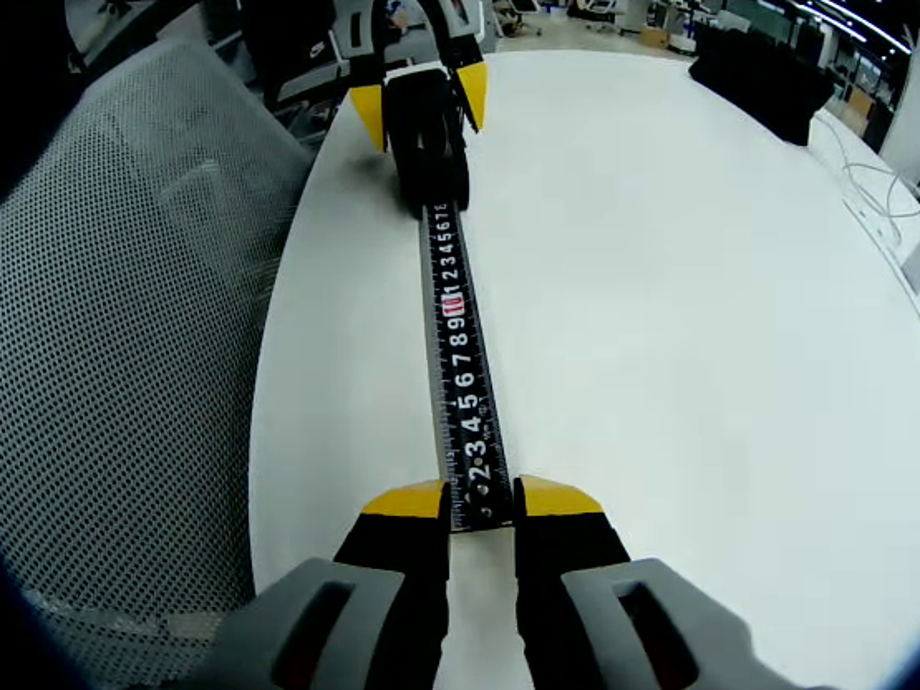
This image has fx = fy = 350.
Q: Quick check: the tape measure at (464, 405) wider than 0.05m?
A: No.
Q: Along the viewing direction, how far away is the tape measure at (464, 405) (m)?
A: About 0.144m.
